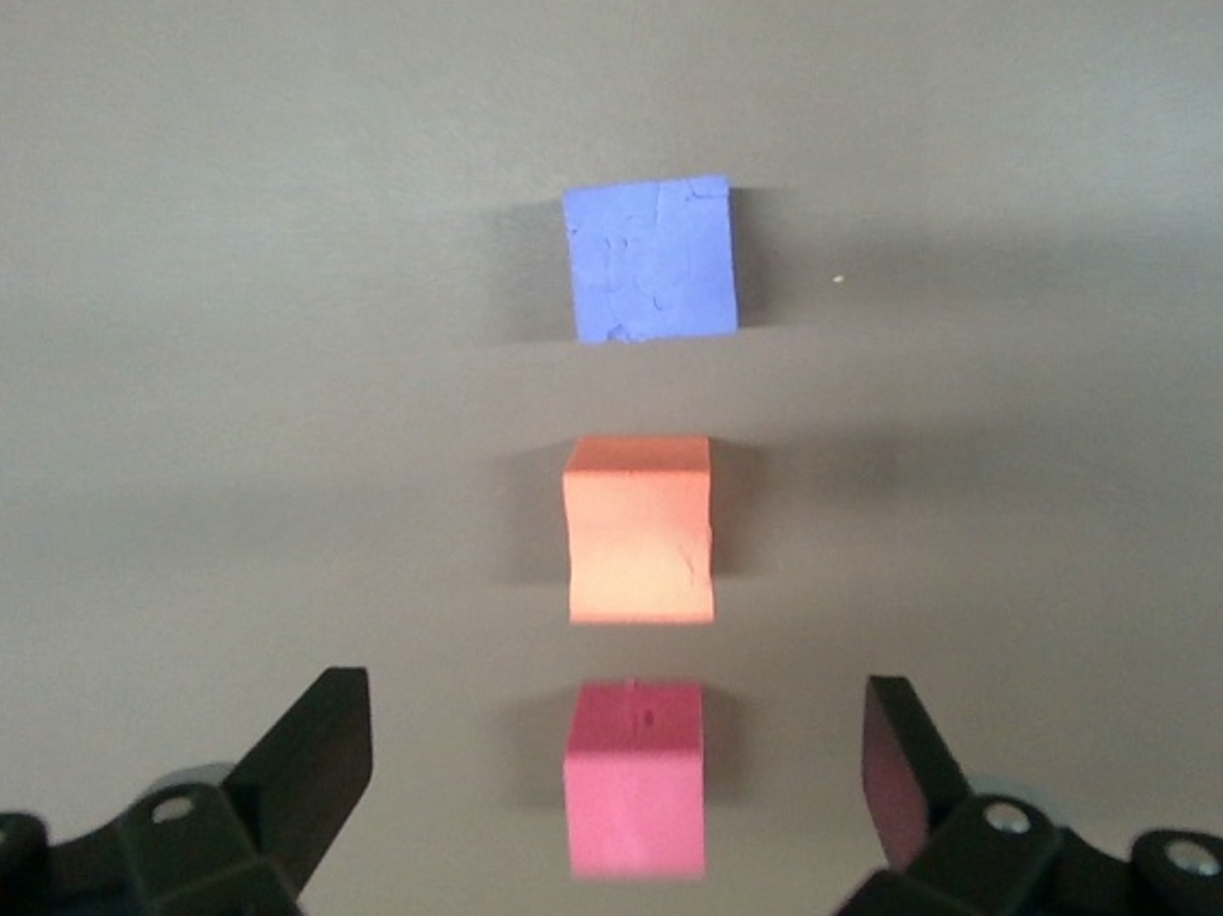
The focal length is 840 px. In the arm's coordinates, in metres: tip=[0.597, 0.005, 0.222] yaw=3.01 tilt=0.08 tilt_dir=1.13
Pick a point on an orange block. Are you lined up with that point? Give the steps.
Orange block: at (633, 488)
Where the gripper would land: (656, 489)
Error right in the picture ≈ -0.009 m
Error up in the picture ≈ 0.000 m
Picture right, in the arm's axes = (cos(yaw), sin(yaw)) = (cos(3.01), sin(3.01)) = (-0.991, 0.131)
Picture up, in the arm's axes = (-sin(yaw), cos(yaw)) = (-0.131, -0.991)
Move = error right × picture right + error up × picture up = -0.009 × (-0.991, 0.131) + 0.000 × (-0.131, -0.991) = (0.009, -0.001) m
Goal = tip + move = (0.597, 0.005) + (0.009, -0.001) = (0.606, 0.004) m
Length of the move = √(0.009² + (-0.001)²) = 0.009 m
Lined up (within 0.02 m)? 0.009 < 0.02, so yes
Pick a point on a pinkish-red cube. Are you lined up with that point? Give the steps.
Pinkish-red cube: at (633, 763)
Where the gripper would land: (656, 489)
Error right in the picture ≈ -0.013 m
Error up in the picture ≈ -0.122 m
Picture right, in the arm's axes = (cos(yaw), sin(yaw)) = (cos(3.01), sin(3.01)) = (-0.991, 0.131)
Picture up, in the arm's axes = (-sin(yaw), cos(yaw)) = (-0.131, -0.991)
Move = error right × picture right + error up × picture up = -0.013 × (-0.991, 0.131) + (-0.122) × (-0.131, -0.991) = (0.029, 0.119) m
Goal = tip + move = (0.597, 0.005) + (0.029, 0.119) = (0.626, 0.124) m
Length of the move = √(0.029² + 0.119²) = 0.122 m
Lined up (within 0.02 m)? 0.122 ≥ 0.02, so no
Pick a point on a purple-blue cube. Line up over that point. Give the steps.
Purple-blue cube: at (648, 243)
Where the gripper would land: (656, 489)
Error right in the picture ≈ 0.000 m
Error up in the picture ≈ 0.097 m
Picture right, in the arm's axes = (cos(yaw), sin(yaw)) = (cos(3.01), sin(3.01)) = (-0.991, 0.131)
Picture up, in the arm's axes = (-sin(yaw), cos(yaw)) = (-0.131, -0.991)
Move = error right × picture right + error up × picture up = 0.000 × (-0.991, 0.131) + 0.097 × (-0.131, -0.991) = (-0.013, -0.096) m
Goal = tip + move = (0.597, 0.005) + (-0.013, -0.096) = (0.584, -0.091) m
Length of the move = √((-0.013)² + (-0.096)²) = 0.097 m
Lined up before the move (within 0.02 m)? 0.097 ≥ 0.02, so no
